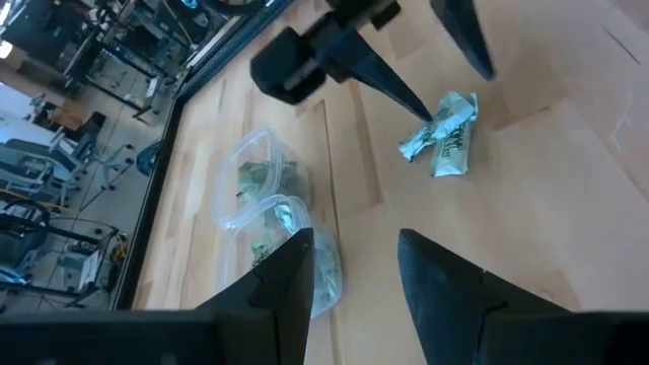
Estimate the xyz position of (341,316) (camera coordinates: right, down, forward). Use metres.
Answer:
(0.010, 0.092, 0.229)

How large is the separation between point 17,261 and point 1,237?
0.888 feet

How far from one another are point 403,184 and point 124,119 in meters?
4.641

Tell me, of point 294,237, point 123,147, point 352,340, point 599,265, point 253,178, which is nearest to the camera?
point 294,237

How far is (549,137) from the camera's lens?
7.45 inches

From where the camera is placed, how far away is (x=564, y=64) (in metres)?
0.201

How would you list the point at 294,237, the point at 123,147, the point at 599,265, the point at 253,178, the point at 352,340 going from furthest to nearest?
the point at 123,147 > the point at 253,178 > the point at 352,340 > the point at 599,265 > the point at 294,237

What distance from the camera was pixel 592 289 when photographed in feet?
0.488

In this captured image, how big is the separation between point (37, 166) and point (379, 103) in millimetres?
4323

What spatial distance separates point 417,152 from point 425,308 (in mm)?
169

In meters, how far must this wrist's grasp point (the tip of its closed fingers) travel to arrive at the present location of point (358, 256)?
0.136

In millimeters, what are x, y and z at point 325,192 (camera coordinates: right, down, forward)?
(-2, 6, 293)

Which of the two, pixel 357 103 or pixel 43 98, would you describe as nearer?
pixel 357 103

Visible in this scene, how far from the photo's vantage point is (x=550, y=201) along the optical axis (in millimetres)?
175

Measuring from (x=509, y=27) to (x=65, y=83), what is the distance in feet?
16.189

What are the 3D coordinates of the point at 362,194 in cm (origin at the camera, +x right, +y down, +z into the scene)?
(2.8, 0.7, 26.4)

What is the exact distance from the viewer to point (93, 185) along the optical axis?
3.625m

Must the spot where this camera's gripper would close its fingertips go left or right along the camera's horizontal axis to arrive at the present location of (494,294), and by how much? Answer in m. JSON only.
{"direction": "right", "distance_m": 0.022}

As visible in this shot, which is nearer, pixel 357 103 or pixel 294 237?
pixel 294 237

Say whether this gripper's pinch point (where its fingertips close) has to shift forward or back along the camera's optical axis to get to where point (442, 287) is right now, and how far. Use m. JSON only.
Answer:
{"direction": "back", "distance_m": 0.036}

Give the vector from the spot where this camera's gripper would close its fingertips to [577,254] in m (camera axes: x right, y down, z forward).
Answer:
(0.111, 0.015, 0.048)

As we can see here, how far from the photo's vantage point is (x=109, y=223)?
3.359 metres

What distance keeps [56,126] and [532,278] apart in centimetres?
472.4

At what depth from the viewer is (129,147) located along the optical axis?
3897 millimetres

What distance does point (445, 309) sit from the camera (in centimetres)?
7.3

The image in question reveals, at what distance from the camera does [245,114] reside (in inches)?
18.46

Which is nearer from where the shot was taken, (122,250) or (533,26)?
(533,26)
